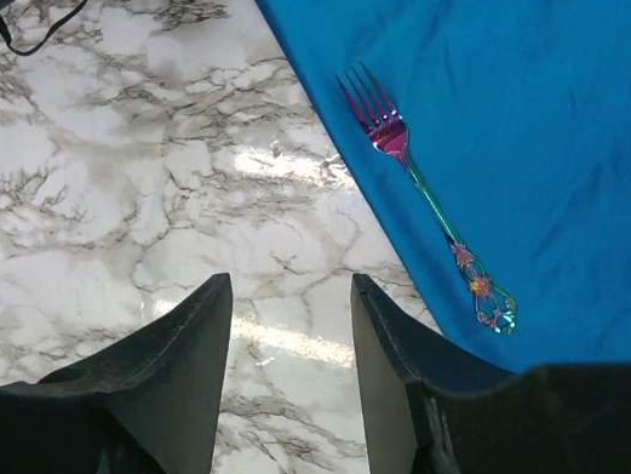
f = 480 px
Tell me the sideways offset of the cloth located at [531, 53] relative to the end effector.

Right by 15.2 centimetres

How much do the fingers need to go left or right to get in line with the fork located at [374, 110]?

Right by 5.4 centimetres

Compute the distance along the gripper's forward axis from the finger tips to the fork.

19.6 centimetres

Could you estimate how far the cloth is from the camera?

30.7 centimetres

